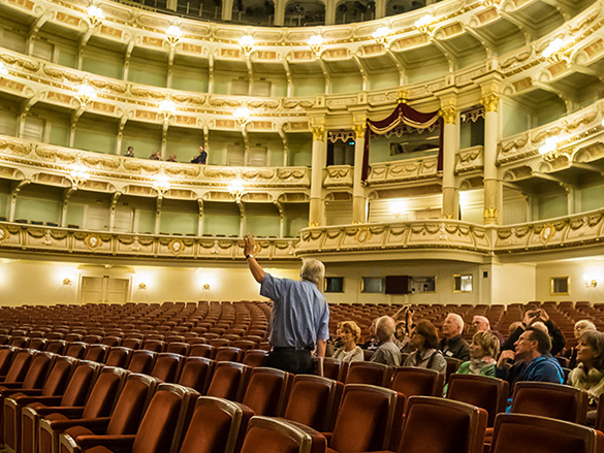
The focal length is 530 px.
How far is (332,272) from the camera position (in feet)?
57.0

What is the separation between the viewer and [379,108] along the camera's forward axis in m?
18.7

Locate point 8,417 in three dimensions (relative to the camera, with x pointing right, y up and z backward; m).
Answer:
(-1.93, -1.29, -3.77)

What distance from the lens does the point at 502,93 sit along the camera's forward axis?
640 inches

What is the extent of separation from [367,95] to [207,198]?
6.94 meters

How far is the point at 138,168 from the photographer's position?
19.9m

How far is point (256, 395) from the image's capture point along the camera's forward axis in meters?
2.97

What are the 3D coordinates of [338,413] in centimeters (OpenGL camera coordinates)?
(19, -98, -269)

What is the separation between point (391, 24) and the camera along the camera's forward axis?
62.0 feet

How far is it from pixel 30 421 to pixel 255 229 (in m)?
17.9

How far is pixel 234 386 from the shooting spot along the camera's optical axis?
124 inches

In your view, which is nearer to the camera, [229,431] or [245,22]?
[229,431]

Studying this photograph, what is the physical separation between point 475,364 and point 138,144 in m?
19.4

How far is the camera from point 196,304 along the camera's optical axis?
15.4m

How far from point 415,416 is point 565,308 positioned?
1106cm

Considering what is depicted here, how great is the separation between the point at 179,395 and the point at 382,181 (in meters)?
16.7

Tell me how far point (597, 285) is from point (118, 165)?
1605 cm

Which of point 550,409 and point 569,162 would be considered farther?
point 569,162

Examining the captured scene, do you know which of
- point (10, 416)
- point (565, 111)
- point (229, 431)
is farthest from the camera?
point (565, 111)

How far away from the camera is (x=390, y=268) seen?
16.3 m

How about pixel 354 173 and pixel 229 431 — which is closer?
pixel 229 431

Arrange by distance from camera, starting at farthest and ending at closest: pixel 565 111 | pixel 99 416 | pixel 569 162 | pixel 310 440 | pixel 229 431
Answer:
pixel 565 111, pixel 569 162, pixel 99 416, pixel 229 431, pixel 310 440

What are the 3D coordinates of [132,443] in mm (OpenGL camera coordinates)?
(-790, -1032, -2567)
